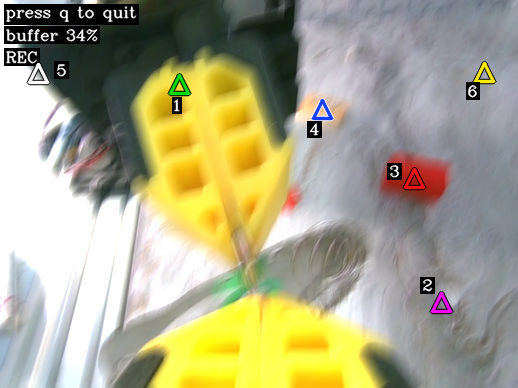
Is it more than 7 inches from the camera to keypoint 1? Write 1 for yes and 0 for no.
0

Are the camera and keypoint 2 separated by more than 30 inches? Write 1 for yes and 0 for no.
0

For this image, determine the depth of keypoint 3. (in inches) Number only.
12.9

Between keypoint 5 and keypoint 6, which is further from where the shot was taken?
keypoint 6

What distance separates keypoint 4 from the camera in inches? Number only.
16.7

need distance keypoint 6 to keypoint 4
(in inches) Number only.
11.1

